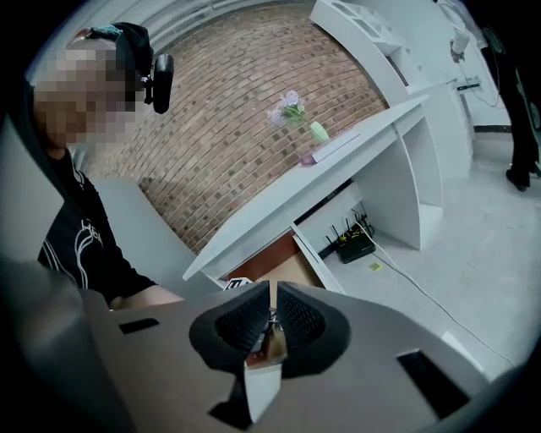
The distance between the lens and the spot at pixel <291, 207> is 34.0 cm.
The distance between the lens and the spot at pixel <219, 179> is 86.4 cm.
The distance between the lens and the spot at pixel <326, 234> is 95.9 cm.
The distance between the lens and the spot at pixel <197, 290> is 72.3 cm.
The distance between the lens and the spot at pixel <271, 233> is 35.5 cm.
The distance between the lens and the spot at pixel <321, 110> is 80.1 cm.
